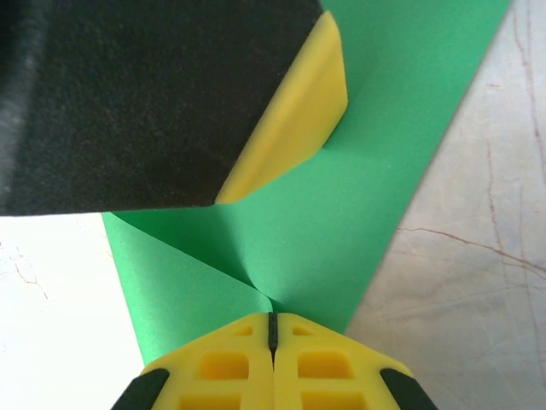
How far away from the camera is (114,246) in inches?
5.10

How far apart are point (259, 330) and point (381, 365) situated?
2.9 centimetres

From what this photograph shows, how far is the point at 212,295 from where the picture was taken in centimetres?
10.8

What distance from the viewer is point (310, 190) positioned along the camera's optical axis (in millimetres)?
91

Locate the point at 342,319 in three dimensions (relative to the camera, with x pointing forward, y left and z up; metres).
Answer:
(0.088, -0.019, -0.030)

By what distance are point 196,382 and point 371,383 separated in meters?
0.031

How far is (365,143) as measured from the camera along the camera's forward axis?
0.273 ft

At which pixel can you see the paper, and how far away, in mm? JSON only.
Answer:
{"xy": [358, 196], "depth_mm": 85}

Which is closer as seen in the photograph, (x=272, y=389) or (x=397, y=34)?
(x=272, y=389)

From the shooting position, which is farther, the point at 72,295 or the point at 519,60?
the point at 72,295

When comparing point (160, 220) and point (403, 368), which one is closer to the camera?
point (403, 368)

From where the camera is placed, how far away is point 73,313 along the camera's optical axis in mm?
152

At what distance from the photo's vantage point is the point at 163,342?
4.69 inches

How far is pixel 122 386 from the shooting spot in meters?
0.137

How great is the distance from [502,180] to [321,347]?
52 millimetres

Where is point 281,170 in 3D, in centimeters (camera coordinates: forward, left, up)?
(7.1, -0.3, 0.8)

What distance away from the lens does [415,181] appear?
78mm

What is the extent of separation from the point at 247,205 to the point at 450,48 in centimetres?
6.4
